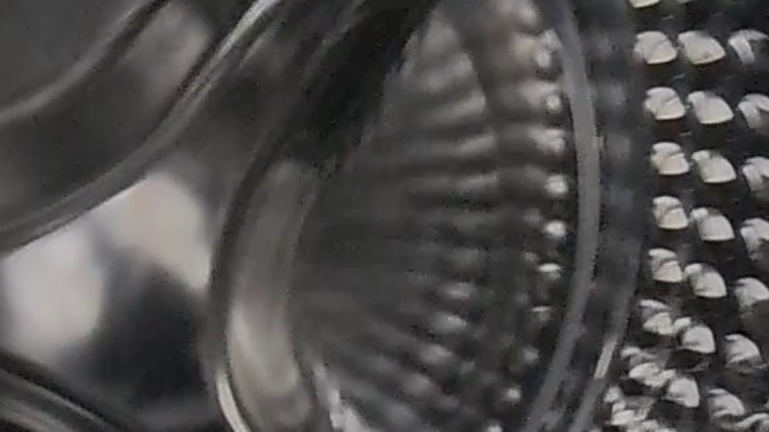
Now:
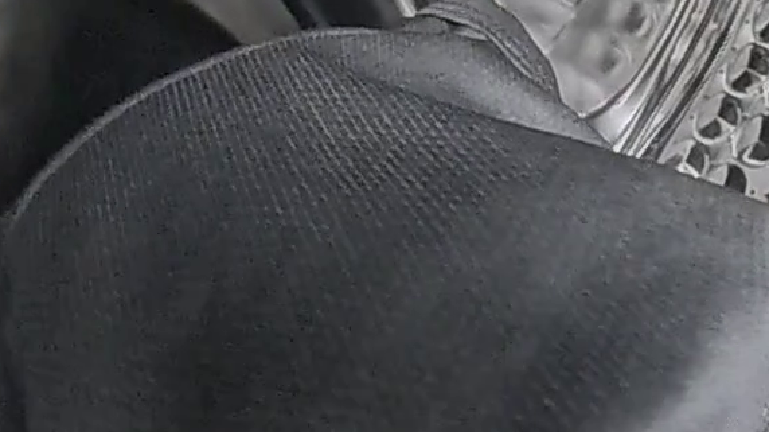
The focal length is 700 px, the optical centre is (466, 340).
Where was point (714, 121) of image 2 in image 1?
out of view
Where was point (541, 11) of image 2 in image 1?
out of view
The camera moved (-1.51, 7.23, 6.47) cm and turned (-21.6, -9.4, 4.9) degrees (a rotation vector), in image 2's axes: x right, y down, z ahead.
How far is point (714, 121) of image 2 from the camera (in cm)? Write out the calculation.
Same point in image 1: out of view, so can't triangulate
Depth ~ 32.0 cm
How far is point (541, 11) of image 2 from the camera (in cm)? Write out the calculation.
Same point in image 1: out of view, so can't triangulate
Depth ~ 28.9 cm
